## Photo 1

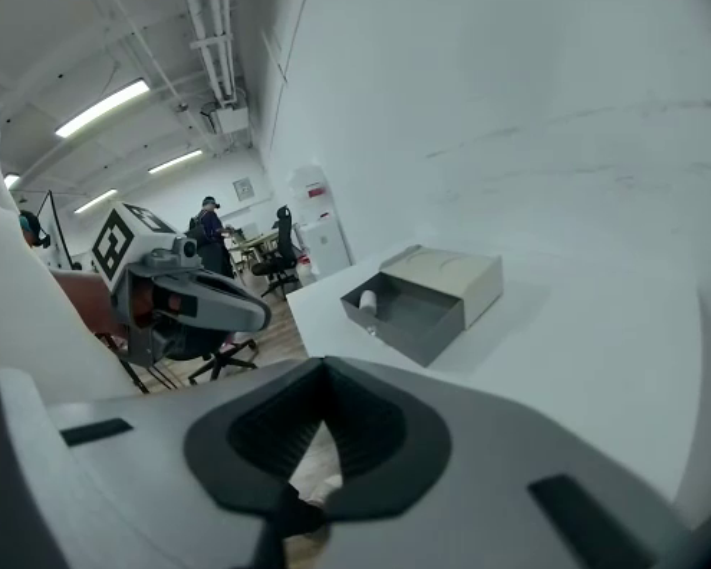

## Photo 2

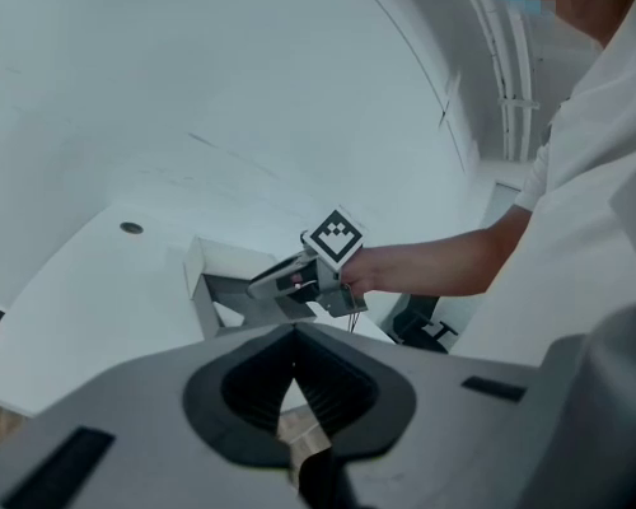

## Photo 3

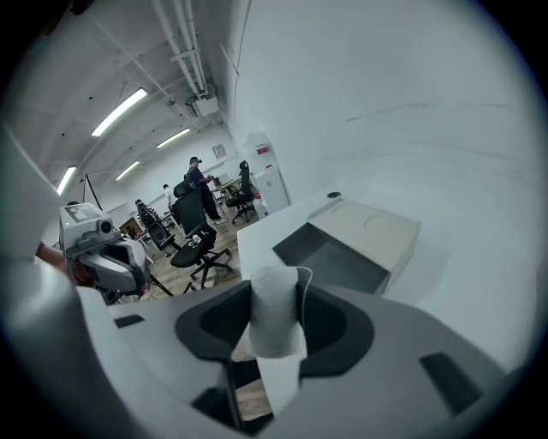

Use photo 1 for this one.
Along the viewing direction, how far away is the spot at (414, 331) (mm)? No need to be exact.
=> Depth: 403 mm.
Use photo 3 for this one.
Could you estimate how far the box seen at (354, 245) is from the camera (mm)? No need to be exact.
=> Close to 222 mm.
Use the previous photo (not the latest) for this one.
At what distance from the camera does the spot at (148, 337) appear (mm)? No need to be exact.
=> I'd estimate 209 mm.
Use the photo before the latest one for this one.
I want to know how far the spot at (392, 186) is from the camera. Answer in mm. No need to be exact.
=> 1040 mm.
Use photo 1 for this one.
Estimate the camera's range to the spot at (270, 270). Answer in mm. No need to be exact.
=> The camera is 2542 mm from the spot at (270, 270).
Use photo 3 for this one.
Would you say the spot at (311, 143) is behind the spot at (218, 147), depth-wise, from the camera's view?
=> no
